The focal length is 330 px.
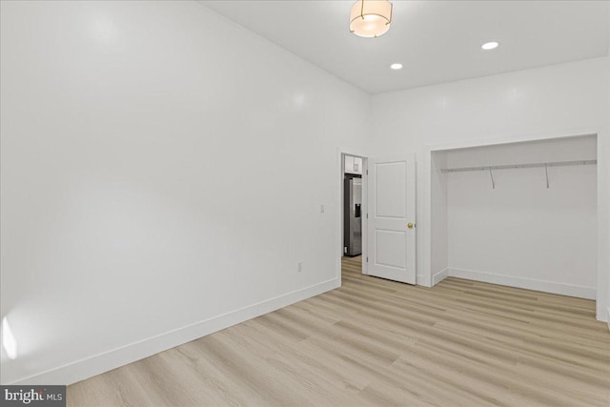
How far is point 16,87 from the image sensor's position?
2078mm

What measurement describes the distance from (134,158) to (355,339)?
8.21ft

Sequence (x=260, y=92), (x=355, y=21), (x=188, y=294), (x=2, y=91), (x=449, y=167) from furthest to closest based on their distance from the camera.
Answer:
(x=449, y=167) → (x=260, y=92) → (x=188, y=294) → (x=355, y=21) → (x=2, y=91)

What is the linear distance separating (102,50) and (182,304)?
216cm

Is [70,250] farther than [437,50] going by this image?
No

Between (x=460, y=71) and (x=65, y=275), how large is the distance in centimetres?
497

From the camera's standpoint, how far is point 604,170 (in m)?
3.57

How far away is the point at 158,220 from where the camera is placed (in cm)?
277

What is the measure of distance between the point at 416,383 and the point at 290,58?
366 centimetres

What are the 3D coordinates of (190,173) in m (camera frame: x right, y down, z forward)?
(-1.05, -0.27, 2.98)

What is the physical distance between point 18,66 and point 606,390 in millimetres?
4470

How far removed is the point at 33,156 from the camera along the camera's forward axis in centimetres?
215

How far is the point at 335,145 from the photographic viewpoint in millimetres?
4777

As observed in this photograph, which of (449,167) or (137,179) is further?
(449,167)

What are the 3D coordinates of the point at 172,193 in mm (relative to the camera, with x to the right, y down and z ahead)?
(-1166, -84, 2859)

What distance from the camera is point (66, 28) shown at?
2.27 meters

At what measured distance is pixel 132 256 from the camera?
2.62 m

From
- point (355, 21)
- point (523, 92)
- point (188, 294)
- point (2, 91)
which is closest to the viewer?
point (2, 91)

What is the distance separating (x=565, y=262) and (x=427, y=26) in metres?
3.66

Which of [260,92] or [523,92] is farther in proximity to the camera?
[523,92]

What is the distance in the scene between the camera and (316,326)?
133 inches

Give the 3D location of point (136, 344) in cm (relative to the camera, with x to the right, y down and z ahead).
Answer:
(-136, 114, 264)

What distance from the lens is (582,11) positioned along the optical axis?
10.0 feet
